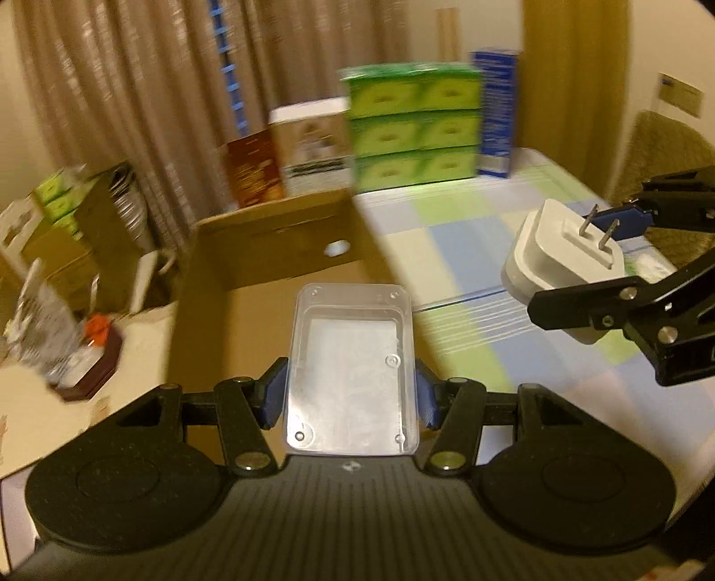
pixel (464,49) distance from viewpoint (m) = 0.84
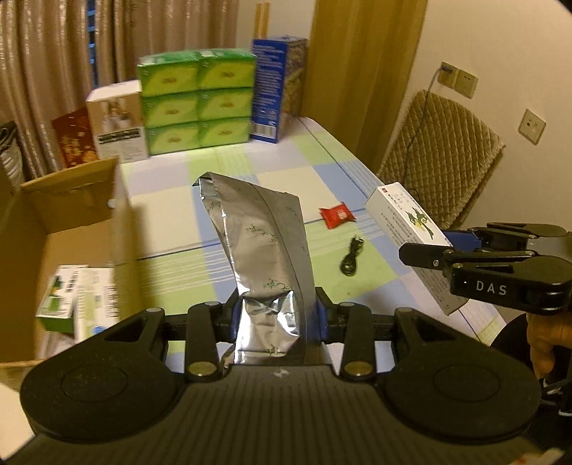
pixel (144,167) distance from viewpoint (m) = 0.57
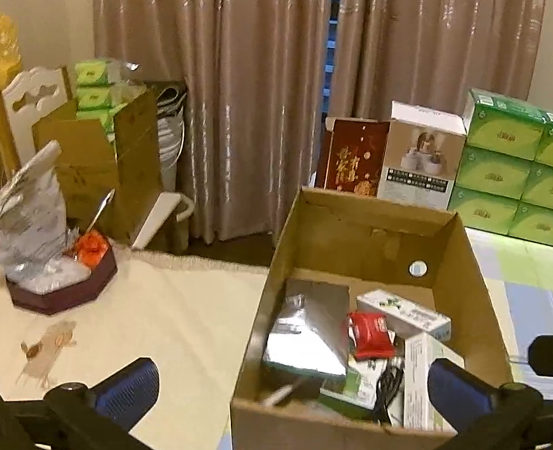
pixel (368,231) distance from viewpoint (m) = 0.54
